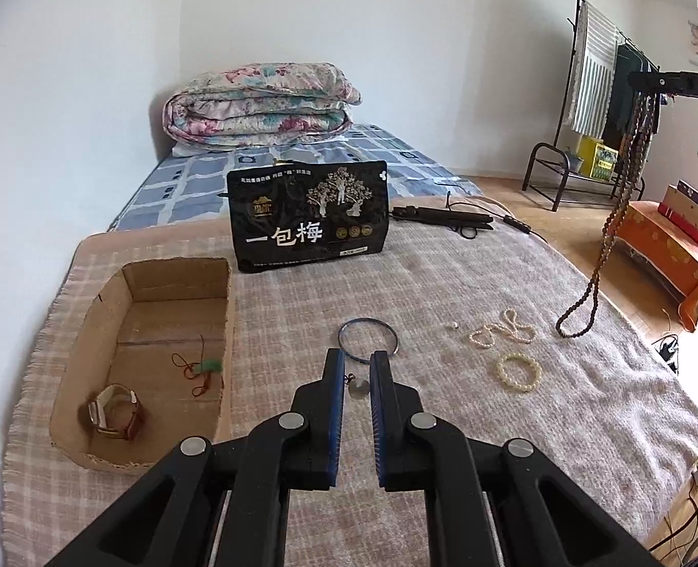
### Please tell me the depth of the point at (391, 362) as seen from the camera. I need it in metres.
It's roughly 0.339 metres from the lens.

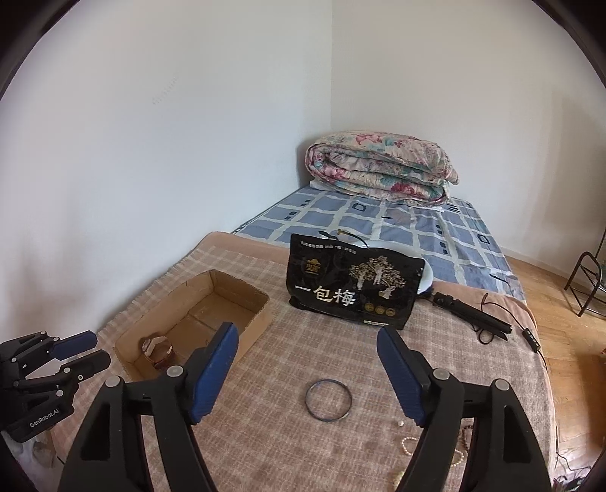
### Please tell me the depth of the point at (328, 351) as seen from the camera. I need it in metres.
It's roughly 0.374 metres from the lens.

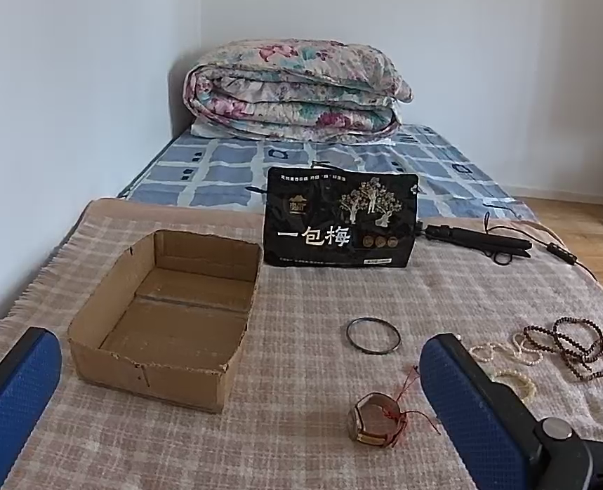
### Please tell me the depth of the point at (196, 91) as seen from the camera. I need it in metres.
It's roughly 1.272 metres from the lens.

